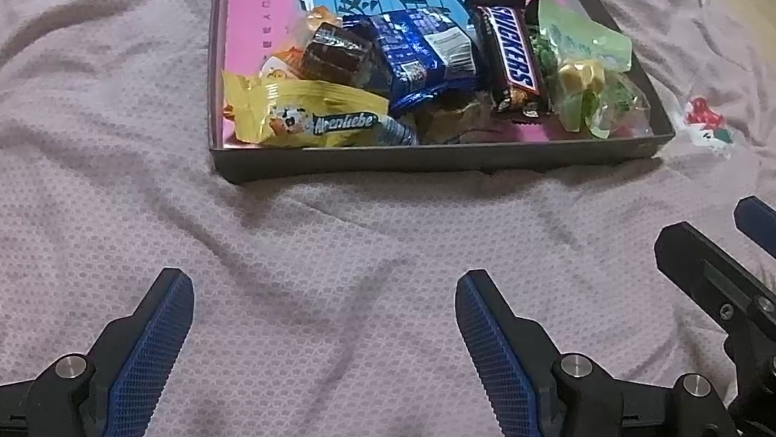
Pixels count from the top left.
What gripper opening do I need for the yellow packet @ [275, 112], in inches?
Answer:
roughly 1.2 inches
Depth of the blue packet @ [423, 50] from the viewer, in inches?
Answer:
roughly 8.7 inches
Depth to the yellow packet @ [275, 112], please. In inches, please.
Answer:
roughly 7.2 inches
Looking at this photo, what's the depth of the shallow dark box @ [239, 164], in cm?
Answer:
roughly 20.3 centimeters
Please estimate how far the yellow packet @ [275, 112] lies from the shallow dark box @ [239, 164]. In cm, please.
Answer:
roughly 3.5 centimeters
